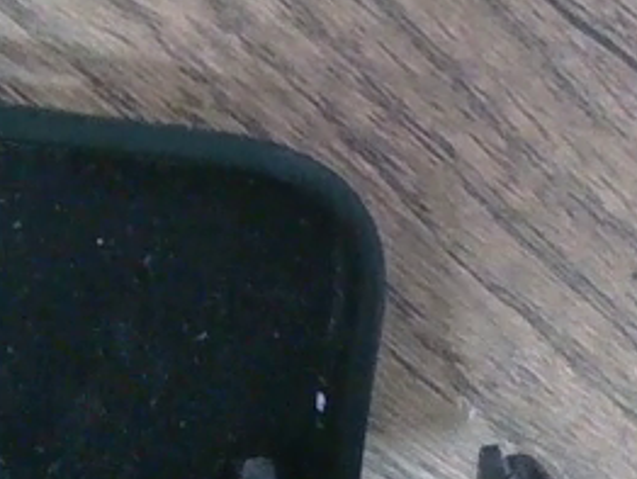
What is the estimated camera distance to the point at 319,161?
9.8 cm

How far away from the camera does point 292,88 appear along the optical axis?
9.6 centimetres

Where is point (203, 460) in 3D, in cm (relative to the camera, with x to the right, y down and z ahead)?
(-1.2, 2.2, 9.9)

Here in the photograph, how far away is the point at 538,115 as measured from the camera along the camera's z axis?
4.03 inches

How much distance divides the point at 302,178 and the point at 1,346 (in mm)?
33

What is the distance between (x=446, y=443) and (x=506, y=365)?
1.1 cm

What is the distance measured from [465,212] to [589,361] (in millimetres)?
24

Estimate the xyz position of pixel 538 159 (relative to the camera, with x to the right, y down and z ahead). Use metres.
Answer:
(0.024, -0.009, 0.103)

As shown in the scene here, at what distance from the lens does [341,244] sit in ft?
0.320

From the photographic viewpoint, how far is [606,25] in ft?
0.334

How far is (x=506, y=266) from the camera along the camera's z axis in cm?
10.5

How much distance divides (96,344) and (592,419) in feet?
0.186

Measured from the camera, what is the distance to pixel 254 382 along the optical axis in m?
0.098

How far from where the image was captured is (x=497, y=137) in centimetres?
10.2

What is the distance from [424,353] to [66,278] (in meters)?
0.039

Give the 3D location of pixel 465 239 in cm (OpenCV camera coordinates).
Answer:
(1.6, 0.0, 10.3)

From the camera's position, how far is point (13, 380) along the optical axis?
0.094 metres
